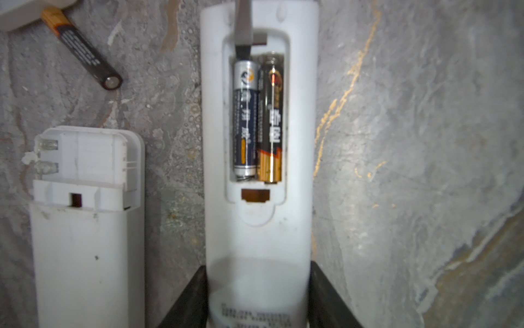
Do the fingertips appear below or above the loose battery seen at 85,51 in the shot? Below.
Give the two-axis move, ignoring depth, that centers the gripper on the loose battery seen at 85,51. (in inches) 3.2 inches left, 3.8 inches up.
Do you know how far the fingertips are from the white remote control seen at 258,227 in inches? 1.3 inches.
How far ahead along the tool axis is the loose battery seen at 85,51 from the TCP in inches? 1.7 inches.
